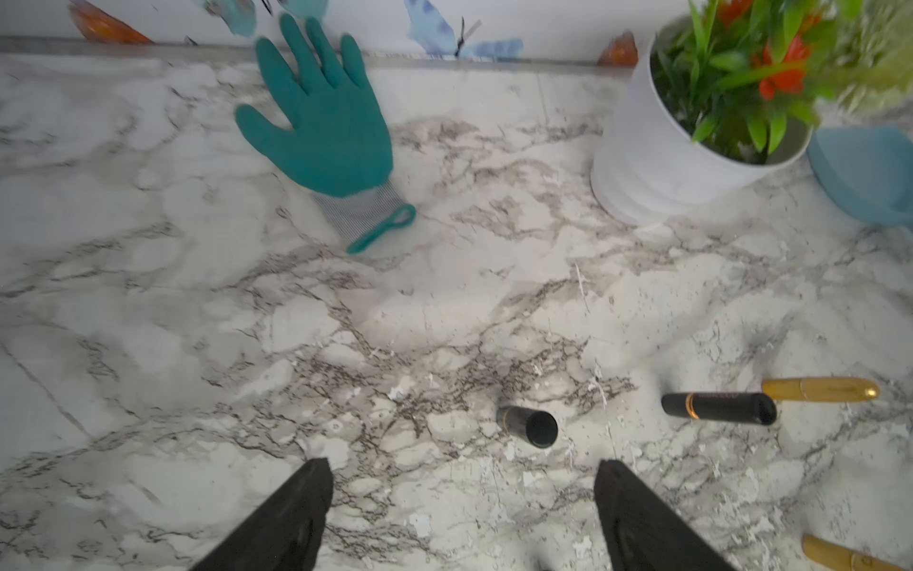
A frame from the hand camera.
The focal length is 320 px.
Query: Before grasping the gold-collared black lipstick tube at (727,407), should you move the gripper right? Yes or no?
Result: Yes
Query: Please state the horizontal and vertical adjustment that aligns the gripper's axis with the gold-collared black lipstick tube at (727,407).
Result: 18.5 cm to the right, then 7.9 cm down
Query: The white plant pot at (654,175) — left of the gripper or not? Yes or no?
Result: No
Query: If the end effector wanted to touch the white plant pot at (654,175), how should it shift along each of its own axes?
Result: 14.6 cm to the right, then 5.2 cm up, then 19.0 cm forward
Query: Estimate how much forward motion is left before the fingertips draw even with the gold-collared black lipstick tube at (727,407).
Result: Around 10.1 cm
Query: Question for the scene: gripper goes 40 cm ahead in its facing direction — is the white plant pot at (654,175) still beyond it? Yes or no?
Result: No
